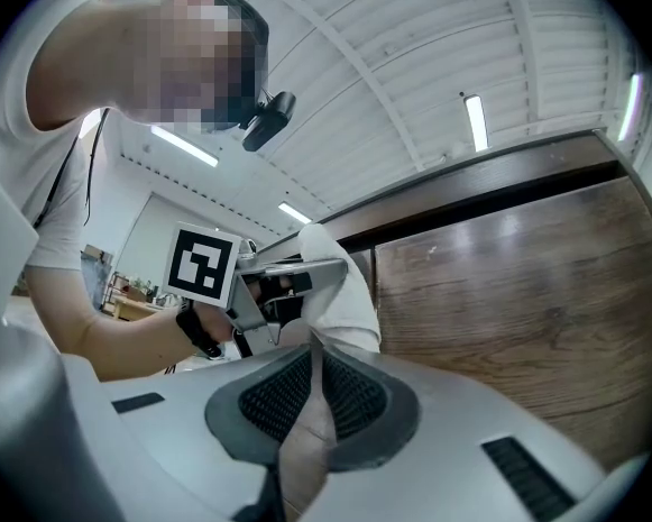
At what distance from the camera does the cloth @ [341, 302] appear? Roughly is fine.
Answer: around 0.2 metres
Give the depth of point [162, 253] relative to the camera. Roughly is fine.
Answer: around 2.7 metres
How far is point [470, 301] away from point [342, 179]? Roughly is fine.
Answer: around 3.0 metres
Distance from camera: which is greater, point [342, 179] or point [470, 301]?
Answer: point [342, 179]
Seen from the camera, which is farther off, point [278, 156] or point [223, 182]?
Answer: point [223, 182]
